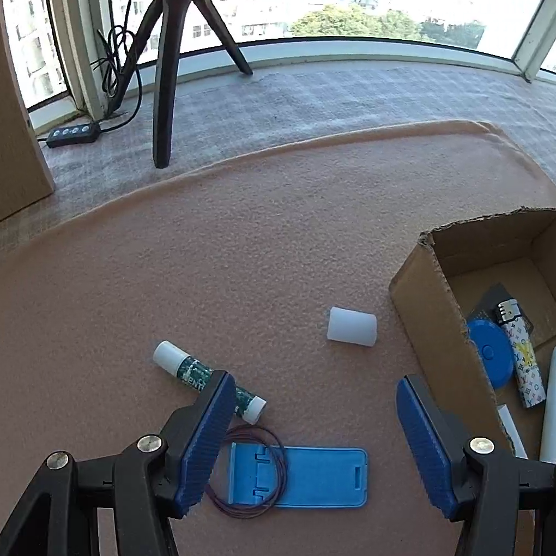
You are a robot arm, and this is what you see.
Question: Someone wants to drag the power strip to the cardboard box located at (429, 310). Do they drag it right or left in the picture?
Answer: right

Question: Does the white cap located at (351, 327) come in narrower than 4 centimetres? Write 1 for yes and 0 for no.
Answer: 1

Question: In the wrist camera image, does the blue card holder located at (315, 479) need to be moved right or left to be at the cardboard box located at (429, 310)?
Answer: right

